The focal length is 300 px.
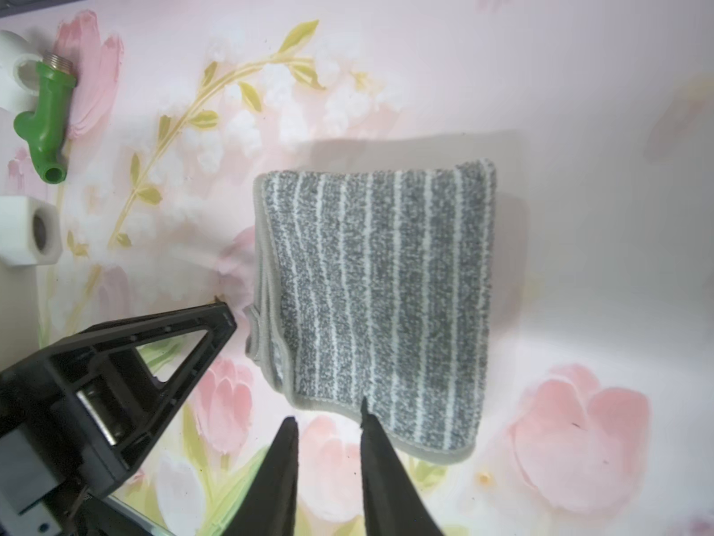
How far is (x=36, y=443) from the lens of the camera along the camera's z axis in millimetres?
108

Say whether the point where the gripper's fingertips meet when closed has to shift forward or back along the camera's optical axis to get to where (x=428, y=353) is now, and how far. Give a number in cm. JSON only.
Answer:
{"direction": "forward", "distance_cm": 5.8}

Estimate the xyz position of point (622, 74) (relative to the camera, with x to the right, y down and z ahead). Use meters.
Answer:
(0.122, -0.084, 0.152)

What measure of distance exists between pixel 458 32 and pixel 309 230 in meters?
0.131

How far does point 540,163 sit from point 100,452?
0.243 meters

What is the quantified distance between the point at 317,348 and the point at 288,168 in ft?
0.369

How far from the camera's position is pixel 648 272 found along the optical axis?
0.151 metres

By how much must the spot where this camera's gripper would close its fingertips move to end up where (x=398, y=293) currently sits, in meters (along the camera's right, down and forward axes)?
(0.029, -0.038, 0.057)

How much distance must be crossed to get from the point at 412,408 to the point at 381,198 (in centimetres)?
10.0

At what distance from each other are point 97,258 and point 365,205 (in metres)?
0.274

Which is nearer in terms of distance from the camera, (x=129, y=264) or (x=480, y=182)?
(x=480, y=182)

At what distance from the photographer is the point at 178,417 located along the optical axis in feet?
0.766

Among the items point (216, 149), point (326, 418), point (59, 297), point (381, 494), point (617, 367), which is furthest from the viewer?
point (59, 297)

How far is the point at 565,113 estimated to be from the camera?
0.520 feet

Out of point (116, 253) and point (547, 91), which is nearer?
point (547, 91)

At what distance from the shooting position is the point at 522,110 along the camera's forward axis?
163mm

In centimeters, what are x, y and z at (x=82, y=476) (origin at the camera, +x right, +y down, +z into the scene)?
(-12.2, 8.6, 12.1)

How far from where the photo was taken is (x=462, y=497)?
0.570ft

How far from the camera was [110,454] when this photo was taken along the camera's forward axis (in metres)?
0.122

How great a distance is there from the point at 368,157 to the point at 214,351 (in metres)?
0.144

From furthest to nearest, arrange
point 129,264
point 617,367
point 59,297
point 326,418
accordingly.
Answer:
point 59,297, point 129,264, point 326,418, point 617,367

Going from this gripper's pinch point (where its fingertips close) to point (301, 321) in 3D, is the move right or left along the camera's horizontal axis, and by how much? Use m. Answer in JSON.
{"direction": "left", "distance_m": 0.024}

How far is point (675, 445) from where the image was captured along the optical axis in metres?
0.150

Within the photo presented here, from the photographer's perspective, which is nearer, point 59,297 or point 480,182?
point 480,182

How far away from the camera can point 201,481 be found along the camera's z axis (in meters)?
0.228

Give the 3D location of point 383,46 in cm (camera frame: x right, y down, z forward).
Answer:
(1.5, -12.4, 18.2)

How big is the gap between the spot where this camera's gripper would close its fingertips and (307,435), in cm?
12.1
